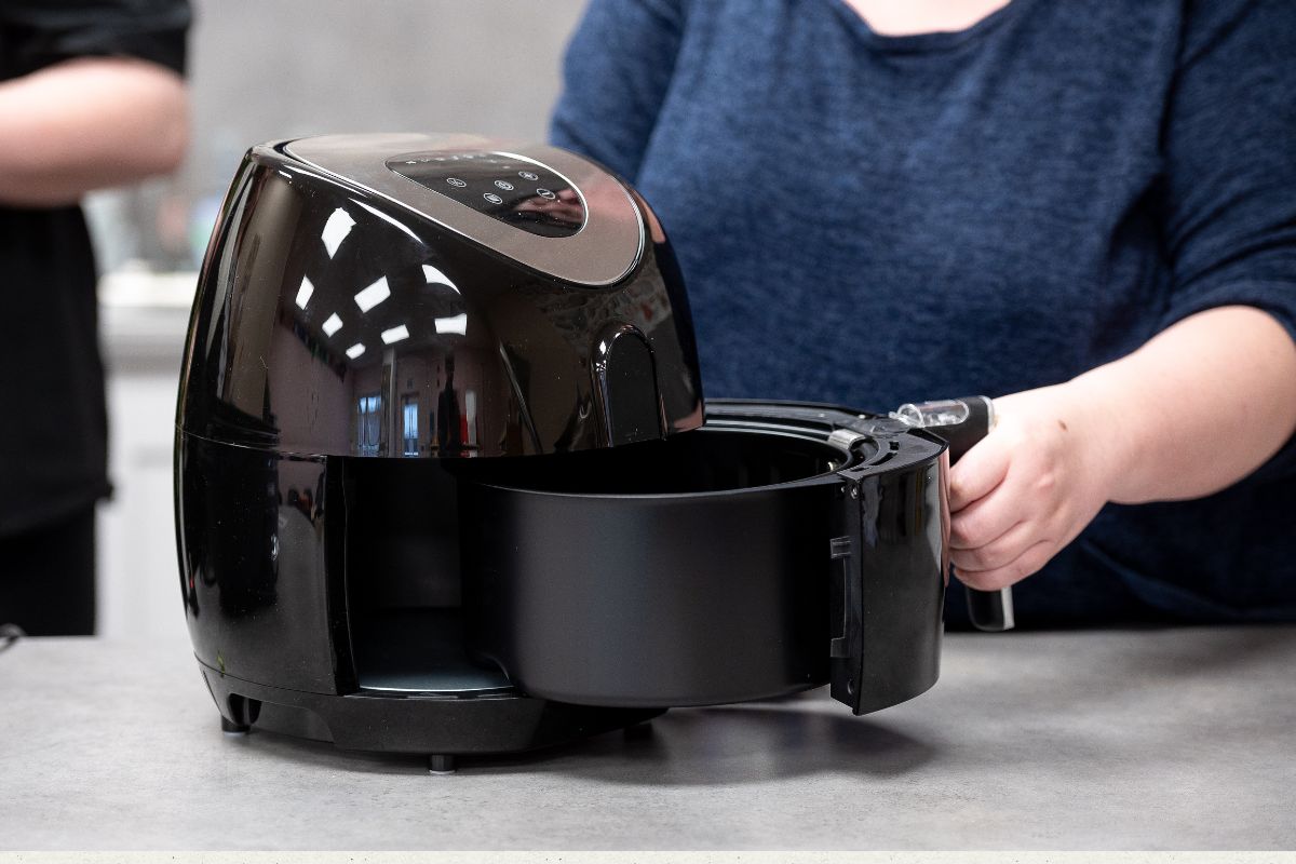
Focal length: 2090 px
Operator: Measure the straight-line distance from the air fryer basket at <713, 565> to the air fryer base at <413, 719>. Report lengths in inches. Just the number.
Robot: 7.5
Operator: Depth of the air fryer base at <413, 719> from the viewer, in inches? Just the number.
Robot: 44.2
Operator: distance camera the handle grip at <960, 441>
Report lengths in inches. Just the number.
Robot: 46.9
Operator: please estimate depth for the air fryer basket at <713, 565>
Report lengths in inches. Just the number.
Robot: 41.8
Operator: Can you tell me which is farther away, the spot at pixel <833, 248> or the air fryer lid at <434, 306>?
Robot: spot at pixel <833, 248>
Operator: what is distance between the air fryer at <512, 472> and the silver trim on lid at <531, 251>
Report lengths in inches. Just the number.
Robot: 5.8
